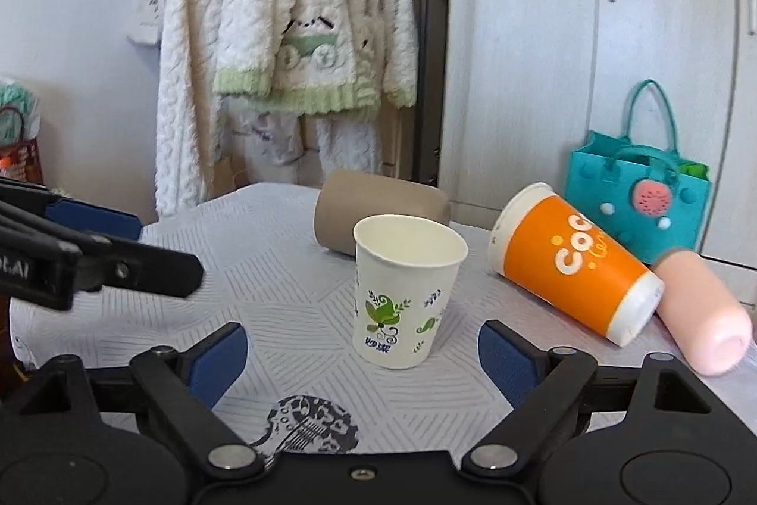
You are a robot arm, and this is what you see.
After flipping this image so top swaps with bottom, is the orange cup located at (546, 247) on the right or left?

Right.

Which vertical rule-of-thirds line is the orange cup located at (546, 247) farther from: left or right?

Left.

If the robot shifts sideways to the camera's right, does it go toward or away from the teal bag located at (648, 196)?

Toward.

